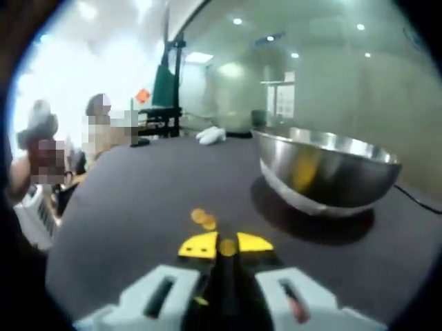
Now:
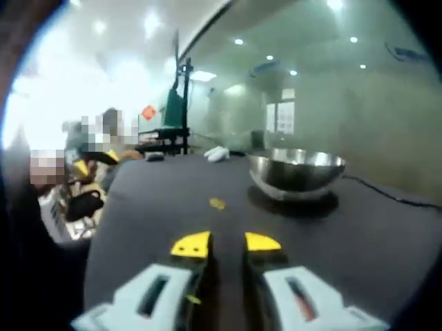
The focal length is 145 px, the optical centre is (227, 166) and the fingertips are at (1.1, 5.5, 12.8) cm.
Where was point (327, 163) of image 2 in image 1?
[366, 154]
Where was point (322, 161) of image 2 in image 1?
[359, 152]
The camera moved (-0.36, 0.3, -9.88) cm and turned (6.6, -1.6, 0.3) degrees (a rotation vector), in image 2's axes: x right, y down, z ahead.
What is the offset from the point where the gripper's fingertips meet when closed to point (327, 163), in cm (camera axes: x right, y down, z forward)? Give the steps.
In image 1: (366, 154)
Lens distortion: too large to triangulate
Depth ≈ 26.3 cm
Right of the camera ≈ 21.7 cm
Down from the camera ≈ -0.8 cm
Offset = (right, down, depth) - fingertips = (21.7, -0.8, 26.3) - (1.1, 5.5, 12.8) = (20.6, -6.3, 13.5) cm
If I closed now, would that point be between the fingertips? no
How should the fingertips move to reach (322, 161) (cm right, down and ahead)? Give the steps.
In image 1: (359, 152)
Lens distortion: too large to triangulate
Depth ≈ 28.0 cm
Right of the camera ≈ 21.6 cm
Down from the camera ≈ -1.2 cm
Offset = (right, down, depth) - fingertips = (21.6, -1.2, 28.0) - (1.1, 5.5, 12.8) = (20.5, -6.7, 15.2) cm
If I closed now, would that point be between the fingertips? no
